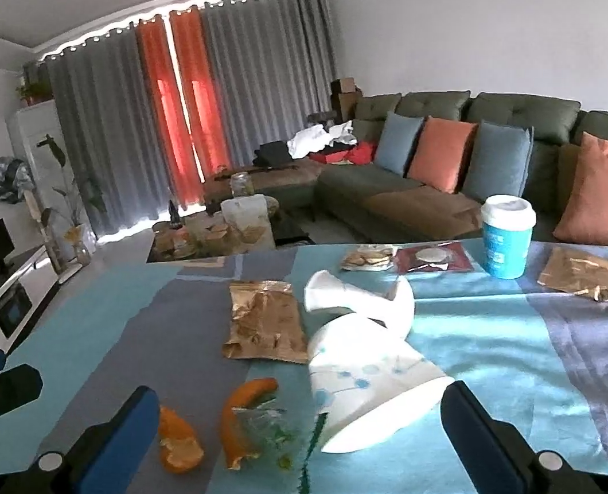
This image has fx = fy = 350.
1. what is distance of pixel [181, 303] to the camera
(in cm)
Roughly 38 cm.
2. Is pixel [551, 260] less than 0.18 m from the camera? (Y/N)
N.
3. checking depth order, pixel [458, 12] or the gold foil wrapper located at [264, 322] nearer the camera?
The gold foil wrapper located at [264, 322].
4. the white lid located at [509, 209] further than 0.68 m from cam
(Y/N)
N.
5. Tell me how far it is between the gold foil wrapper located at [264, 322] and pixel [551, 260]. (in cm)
Roughly 32 cm.
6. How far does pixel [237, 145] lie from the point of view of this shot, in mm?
Roughly 3683 mm.
